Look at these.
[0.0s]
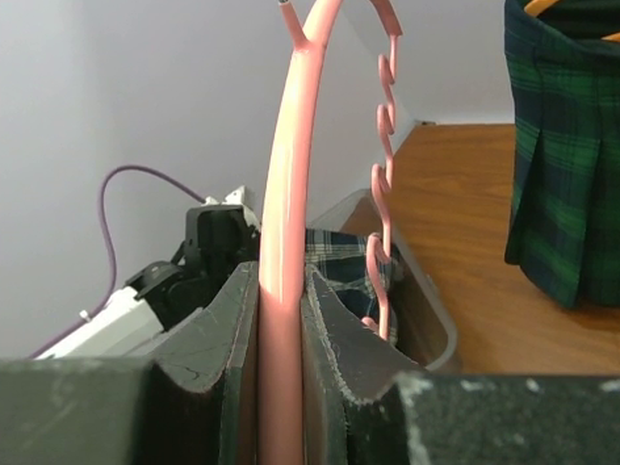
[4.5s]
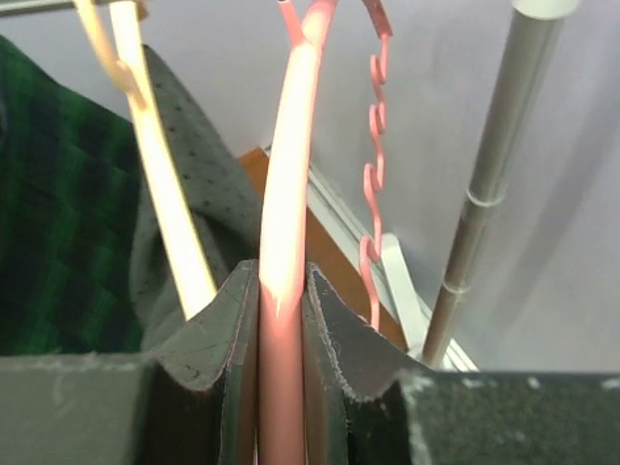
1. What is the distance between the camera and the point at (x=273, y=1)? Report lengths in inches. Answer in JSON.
{"answer_in": 26.3}
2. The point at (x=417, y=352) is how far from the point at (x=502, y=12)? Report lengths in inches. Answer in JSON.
{"answer_in": 16.1}
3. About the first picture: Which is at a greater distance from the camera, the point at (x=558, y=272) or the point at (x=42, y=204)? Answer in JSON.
{"answer": "point at (x=42, y=204)"}
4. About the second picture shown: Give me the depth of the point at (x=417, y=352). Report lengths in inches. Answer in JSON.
{"answer_in": 25.0}
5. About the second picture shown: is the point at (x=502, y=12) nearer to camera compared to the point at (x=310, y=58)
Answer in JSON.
{"answer": false}
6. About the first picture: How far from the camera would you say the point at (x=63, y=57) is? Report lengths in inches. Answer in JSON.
{"answer_in": 30.2}
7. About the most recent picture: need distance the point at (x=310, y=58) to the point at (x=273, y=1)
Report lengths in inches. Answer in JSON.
{"answer_in": 22.7}
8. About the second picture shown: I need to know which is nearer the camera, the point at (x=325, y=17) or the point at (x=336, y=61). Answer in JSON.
{"answer": "point at (x=325, y=17)"}
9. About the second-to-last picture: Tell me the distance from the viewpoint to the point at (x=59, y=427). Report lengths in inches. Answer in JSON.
{"answer_in": 1.2}
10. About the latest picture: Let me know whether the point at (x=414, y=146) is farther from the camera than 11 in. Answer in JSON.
{"answer": true}
